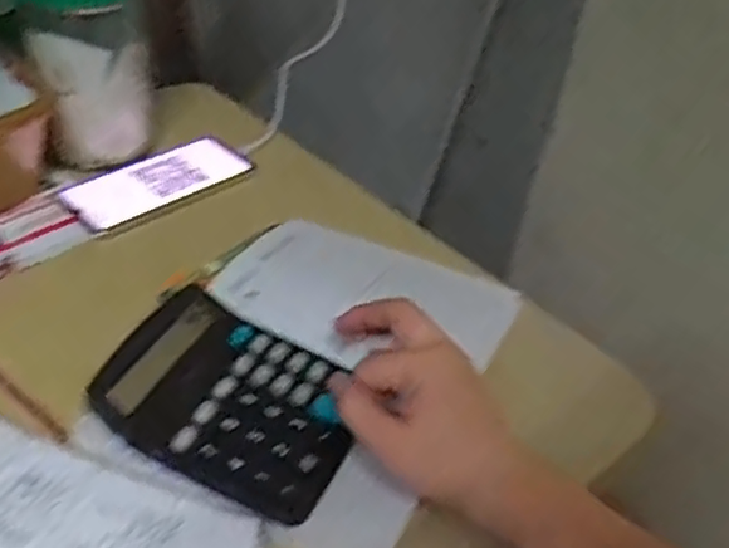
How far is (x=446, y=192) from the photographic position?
141.2 centimetres

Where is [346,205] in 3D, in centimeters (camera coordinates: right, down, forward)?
(-1.6, -6.1, 68.9)

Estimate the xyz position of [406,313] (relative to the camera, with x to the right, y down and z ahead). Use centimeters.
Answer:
(2.5, 2.4, 46.6)

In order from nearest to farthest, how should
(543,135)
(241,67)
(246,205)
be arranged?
1. (246,205)
2. (543,135)
3. (241,67)

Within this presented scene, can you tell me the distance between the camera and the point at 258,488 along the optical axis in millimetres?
422

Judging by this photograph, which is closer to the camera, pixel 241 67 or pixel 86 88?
pixel 86 88

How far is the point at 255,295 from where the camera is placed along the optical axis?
55.6 centimetres

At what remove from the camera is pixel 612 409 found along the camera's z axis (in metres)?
0.522

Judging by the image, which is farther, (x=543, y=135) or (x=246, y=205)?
(x=543, y=135)

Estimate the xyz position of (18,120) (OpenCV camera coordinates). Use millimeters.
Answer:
(-265, -118, 592)

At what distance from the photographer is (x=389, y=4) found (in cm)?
116.9

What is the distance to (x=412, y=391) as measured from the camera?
429mm

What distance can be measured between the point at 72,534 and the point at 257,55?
1207 millimetres

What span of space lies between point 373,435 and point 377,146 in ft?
3.523

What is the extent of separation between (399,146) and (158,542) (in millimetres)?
1094

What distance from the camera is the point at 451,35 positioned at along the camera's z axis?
1067mm

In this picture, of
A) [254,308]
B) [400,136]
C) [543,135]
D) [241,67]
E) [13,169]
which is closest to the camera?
[254,308]

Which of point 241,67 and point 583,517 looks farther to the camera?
point 241,67

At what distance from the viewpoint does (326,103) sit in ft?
4.794

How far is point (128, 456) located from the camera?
0.430 meters

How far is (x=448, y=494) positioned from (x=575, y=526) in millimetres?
70

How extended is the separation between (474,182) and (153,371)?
3.126 feet

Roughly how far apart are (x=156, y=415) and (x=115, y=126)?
0.316 meters
